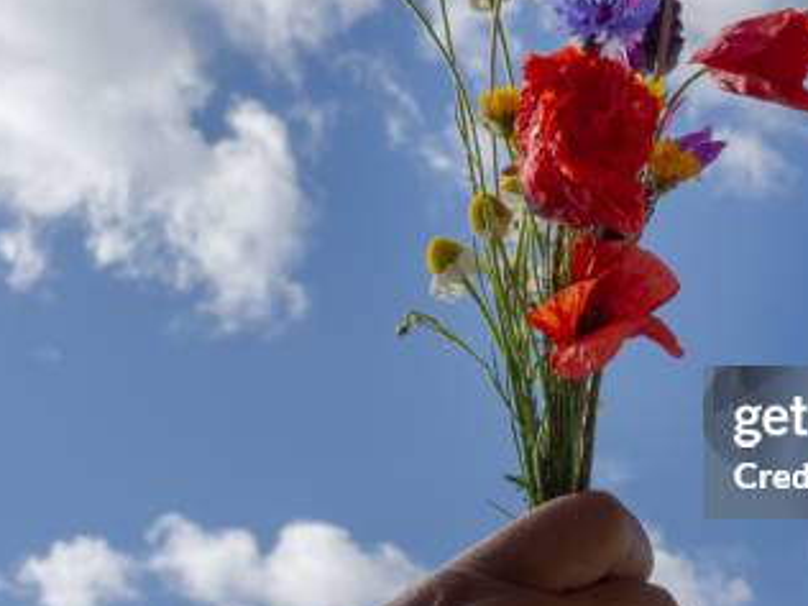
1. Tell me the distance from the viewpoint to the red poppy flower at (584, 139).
23.4 inches
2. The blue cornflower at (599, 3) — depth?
24.9 inches
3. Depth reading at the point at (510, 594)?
23.6 inches
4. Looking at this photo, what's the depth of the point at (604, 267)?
23.9 inches
